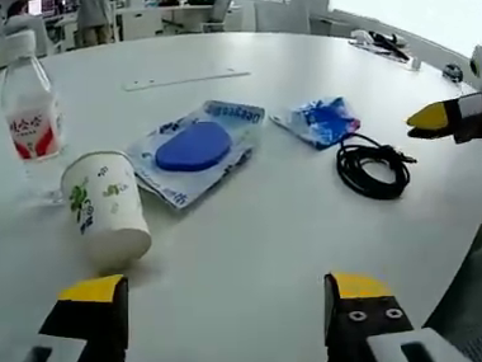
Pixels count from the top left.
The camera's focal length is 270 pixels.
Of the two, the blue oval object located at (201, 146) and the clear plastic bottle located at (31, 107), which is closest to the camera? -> The closer one is the clear plastic bottle.
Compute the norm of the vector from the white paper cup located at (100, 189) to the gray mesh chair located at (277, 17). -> Somewhere around 1.866m.
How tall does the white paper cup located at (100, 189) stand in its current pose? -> I'd say 0.064m.
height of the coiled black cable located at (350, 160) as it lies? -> It's 0.017m tall.
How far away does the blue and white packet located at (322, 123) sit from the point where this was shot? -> Roughly 0.408m.
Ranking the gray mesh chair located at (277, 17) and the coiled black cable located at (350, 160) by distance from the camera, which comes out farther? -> Looks like the gray mesh chair.
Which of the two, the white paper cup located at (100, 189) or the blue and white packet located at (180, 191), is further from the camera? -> I think the blue and white packet.
